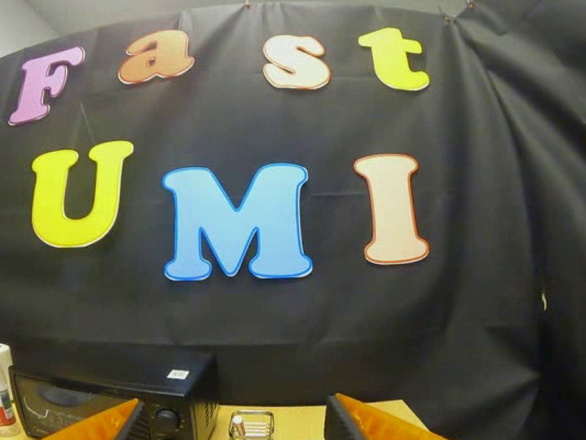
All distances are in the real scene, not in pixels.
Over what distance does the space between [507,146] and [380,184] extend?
0.429 metres

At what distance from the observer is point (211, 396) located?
0.571 meters

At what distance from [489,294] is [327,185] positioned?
51.1cm

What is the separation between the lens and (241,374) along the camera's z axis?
0.725 metres

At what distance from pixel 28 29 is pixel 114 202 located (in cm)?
179.7

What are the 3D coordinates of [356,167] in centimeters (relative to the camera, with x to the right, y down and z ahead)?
(15.7, -14.5, 84.3)

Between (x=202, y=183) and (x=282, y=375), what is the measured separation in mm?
543

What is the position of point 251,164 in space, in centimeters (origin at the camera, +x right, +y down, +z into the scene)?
(-9.6, -15.1, 83.1)

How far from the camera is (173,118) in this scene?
85.1 centimetres

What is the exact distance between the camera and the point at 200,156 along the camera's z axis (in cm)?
82.9

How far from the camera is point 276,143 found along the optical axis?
0.848m

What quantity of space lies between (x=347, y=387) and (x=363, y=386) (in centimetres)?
3.8

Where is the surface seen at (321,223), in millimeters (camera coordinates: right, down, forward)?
(66, 9, 808)

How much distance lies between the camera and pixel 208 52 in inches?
35.97

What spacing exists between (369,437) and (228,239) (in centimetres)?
70.9

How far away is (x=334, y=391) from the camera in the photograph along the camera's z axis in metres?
0.728

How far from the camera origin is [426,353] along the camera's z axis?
751 millimetres

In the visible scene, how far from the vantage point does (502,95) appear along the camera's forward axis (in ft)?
2.812
